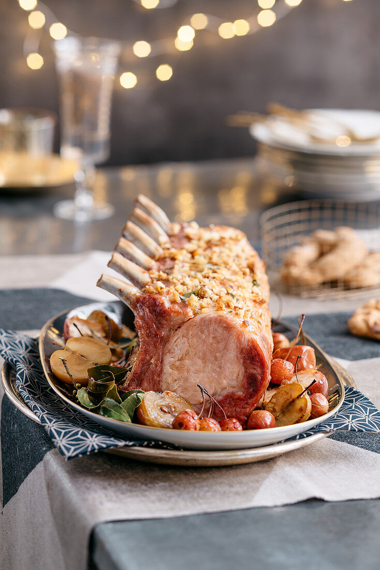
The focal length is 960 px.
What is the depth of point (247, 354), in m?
0.798
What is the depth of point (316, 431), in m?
0.795
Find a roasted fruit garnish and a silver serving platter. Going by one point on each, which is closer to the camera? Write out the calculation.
Roasted fruit garnish: pixel (79, 359), depth ≈ 87.8 cm
Silver serving platter: pixel (185, 436), depth ≈ 75.0 cm
Depths: 75.0 < 87.8
Answer: silver serving platter
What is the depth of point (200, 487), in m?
0.755
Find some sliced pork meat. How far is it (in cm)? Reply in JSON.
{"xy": [195, 311], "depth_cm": 82.7}
